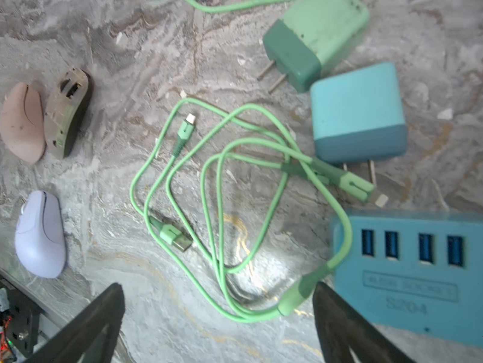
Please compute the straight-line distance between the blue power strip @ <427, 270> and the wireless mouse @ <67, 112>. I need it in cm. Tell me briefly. approx 33.9 cm
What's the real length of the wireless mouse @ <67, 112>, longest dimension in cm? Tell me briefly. It measures roughly 11.1 cm.
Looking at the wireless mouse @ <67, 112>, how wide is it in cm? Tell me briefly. roughly 4.7 cm
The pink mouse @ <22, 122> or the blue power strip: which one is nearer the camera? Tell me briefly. Should be the blue power strip.
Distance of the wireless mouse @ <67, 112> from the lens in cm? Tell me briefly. Estimated at 24.5 cm.
